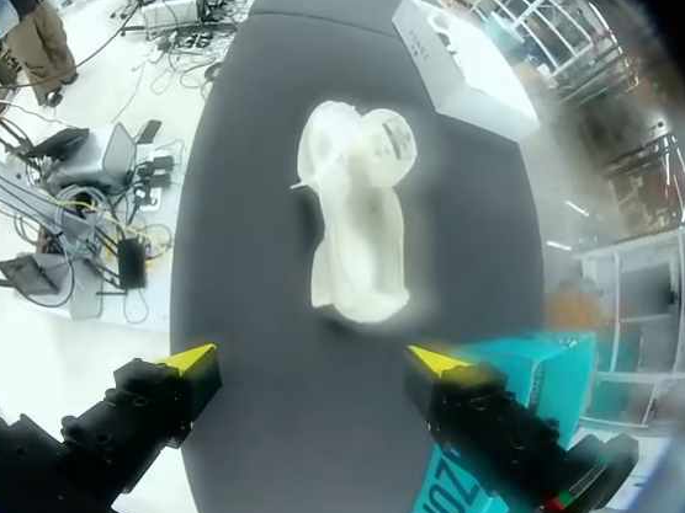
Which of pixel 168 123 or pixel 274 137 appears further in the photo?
pixel 168 123

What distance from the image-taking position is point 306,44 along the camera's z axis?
38.0 centimetres

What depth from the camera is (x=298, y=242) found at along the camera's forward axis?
319 mm

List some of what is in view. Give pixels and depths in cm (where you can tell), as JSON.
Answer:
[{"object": "shoe", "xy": [354, 204]}, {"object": "box", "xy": [465, 62], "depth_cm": 38.5}]

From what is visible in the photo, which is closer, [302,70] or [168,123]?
[302,70]

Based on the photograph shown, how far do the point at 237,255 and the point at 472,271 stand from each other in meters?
0.36

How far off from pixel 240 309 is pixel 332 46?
0.51m

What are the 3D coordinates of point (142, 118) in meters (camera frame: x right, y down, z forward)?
(-1.031, -0.740, 0.922)

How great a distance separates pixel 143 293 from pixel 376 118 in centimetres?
99.7

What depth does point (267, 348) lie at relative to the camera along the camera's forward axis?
0.29 metres

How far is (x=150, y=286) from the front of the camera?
2.571ft

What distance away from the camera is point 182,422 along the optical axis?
2.65 inches

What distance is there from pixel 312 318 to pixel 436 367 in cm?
24.0

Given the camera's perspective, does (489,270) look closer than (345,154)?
No

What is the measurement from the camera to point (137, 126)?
2.986 feet

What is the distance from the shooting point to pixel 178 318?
263 mm

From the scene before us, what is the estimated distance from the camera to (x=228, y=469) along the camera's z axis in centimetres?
24.3

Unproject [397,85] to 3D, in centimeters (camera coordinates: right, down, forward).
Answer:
(11.6, -33.1, 42.1)
